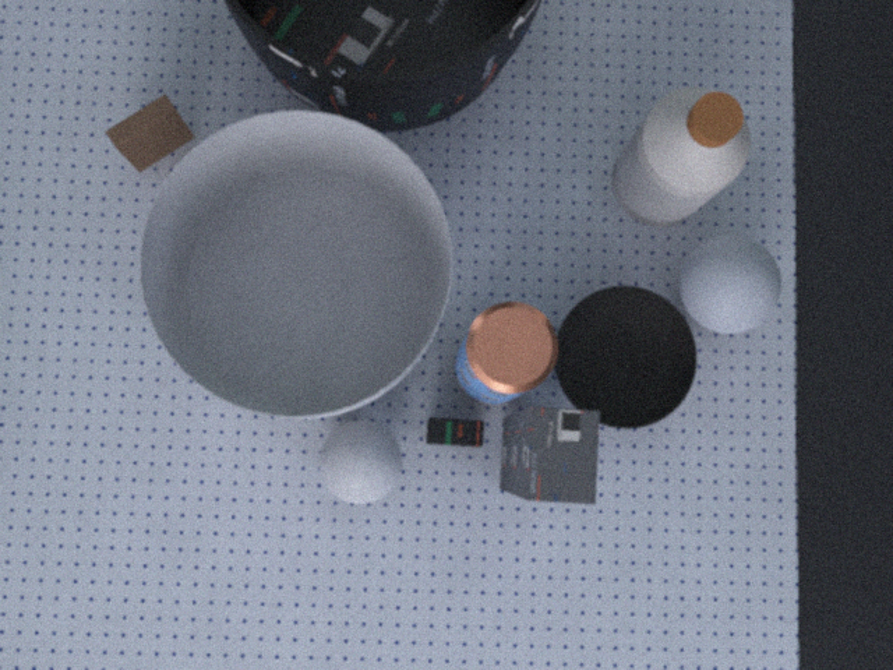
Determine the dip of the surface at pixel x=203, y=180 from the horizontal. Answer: 87 degrees
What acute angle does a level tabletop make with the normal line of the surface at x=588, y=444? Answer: 90 degrees
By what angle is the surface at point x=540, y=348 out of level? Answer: 0 degrees
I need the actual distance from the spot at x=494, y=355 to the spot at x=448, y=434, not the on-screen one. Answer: 9.5 cm
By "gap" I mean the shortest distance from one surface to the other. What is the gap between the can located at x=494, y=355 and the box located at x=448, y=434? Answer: 1.4 cm
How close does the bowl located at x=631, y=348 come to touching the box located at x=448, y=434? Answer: 5.8 cm
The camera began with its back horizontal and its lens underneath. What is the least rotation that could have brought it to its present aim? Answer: 7 degrees
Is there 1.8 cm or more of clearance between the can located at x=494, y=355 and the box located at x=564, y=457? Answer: No
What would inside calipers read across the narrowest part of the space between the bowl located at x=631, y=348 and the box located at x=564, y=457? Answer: 1.2 cm
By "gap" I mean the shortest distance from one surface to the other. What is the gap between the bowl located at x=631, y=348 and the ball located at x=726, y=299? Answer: 0.6 cm
